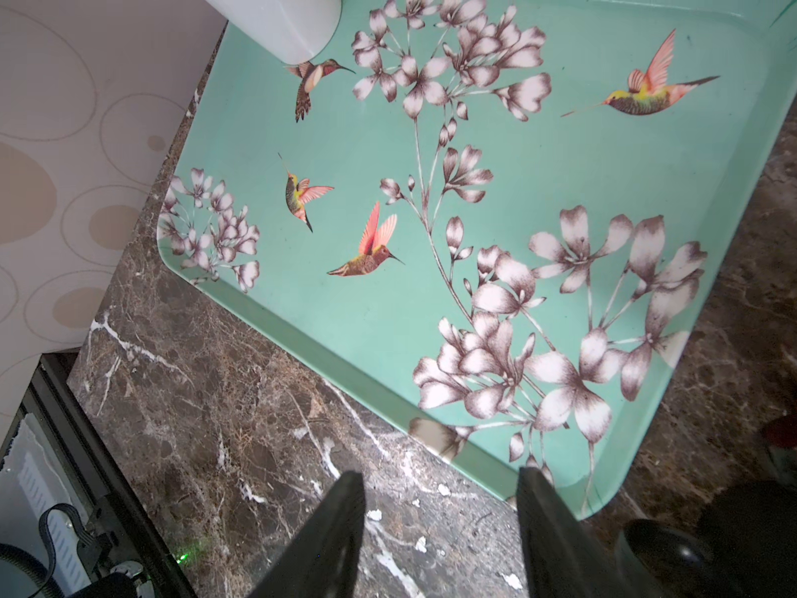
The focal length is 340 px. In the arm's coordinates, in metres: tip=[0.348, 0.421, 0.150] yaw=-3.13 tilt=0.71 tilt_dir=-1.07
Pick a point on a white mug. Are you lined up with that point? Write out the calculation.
White mug: at (290, 26)
Going straight down, the gripper lands at: (513, 408)
Error right in the picture ≈ -0.159 m
Error up in the picture ≈ 0.275 m
Picture right, in the arm's axes = (cos(yaw), sin(yaw)) = (cos(-3.13), sin(-3.13)) = (-1.000, -0.012)
Picture up, in the arm's axes = (-sin(yaw), cos(yaw)) = (0.012, -1.000)
Move = error right × picture right + error up × picture up = -0.159 × (-1.000, -0.012) + 0.275 × (0.012, -1.000) = (0.162, -0.273) m
New position = tip + move = (0.348, 0.421) + (0.162, -0.273) = (0.510, 0.148) m
Length of the move = √(0.162² + (-0.273)²) = 0.317 m
Lined up (within 0.02 m)? 0.317 ≥ 0.02, so no
